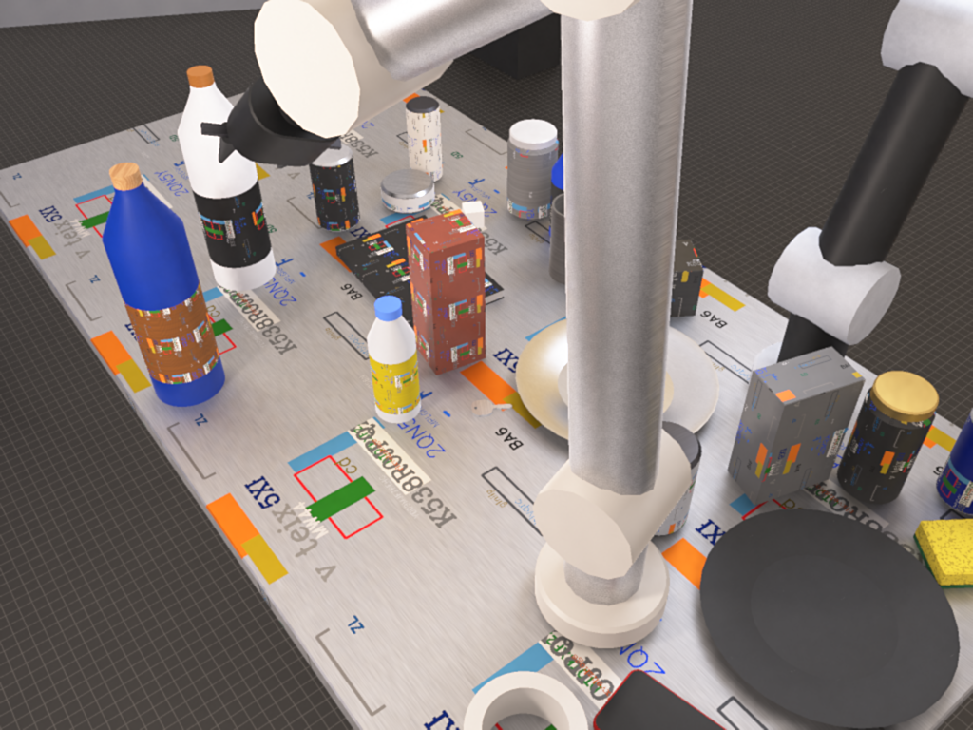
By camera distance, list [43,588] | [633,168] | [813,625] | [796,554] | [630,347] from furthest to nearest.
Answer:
1. [43,588]
2. [796,554]
3. [813,625]
4. [630,347]
5. [633,168]

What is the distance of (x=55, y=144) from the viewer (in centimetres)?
316.1

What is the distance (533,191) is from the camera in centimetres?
140.8

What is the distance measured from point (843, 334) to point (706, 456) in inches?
8.17

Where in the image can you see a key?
[486, 408]

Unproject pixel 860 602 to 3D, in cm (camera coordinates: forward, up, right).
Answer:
(93.6, -24.0, 37.9)

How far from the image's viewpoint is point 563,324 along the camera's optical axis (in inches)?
48.68

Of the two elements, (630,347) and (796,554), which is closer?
(630,347)

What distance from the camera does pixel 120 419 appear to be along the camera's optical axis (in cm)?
219.9

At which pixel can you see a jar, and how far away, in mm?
(530, 168), 1381 mm

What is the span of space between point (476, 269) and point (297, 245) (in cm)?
40.9

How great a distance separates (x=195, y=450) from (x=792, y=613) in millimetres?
693

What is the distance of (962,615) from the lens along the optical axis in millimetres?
929

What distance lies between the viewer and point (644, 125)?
0.572m

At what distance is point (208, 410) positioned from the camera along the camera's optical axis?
1.149m

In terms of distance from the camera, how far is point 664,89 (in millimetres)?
562

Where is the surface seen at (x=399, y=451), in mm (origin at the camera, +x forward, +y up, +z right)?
(1095, -103, -103)

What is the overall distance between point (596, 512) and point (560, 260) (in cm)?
59.1

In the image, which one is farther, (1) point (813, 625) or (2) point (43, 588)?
(2) point (43, 588)
